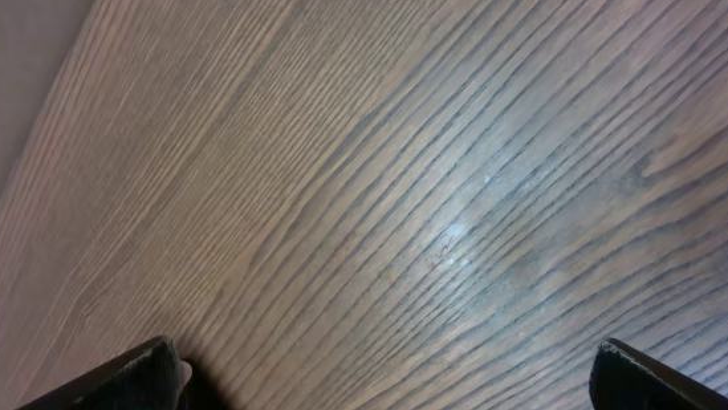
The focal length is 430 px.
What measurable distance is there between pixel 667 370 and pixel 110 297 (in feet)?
1.33

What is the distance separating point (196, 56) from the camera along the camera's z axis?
304 mm

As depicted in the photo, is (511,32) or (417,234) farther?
(417,234)

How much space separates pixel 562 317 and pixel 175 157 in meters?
0.28

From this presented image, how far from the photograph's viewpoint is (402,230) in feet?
0.80

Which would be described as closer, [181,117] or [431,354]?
[431,354]

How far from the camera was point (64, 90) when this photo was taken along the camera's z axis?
1.241ft

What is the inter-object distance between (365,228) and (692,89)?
0.563ft

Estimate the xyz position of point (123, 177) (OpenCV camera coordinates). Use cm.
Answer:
(-19.1, -2.2, 35.1)

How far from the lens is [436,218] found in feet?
0.76

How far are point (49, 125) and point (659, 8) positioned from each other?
0.46m

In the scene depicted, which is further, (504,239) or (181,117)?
(181,117)

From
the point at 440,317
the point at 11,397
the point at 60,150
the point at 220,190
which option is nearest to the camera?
the point at 440,317

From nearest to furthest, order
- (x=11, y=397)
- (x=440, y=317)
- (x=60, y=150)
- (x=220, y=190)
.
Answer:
1. (x=440, y=317)
2. (x=220, y=190)
3. (x=60, y=150)
4. (x=11, y=397)

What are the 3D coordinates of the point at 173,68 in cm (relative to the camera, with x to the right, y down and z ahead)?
(-13.8, -9.9, 31.6)

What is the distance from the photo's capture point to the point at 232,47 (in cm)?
28.9

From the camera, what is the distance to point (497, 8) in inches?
8.23

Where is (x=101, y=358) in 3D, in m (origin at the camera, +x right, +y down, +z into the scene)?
(-0.230, 0.135, 0.386)

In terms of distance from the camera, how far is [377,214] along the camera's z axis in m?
0.25

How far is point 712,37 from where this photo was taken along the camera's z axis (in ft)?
0.56

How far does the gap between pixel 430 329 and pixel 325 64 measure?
0.17m

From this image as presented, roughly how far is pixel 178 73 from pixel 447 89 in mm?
202

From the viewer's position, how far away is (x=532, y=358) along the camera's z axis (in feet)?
0.70
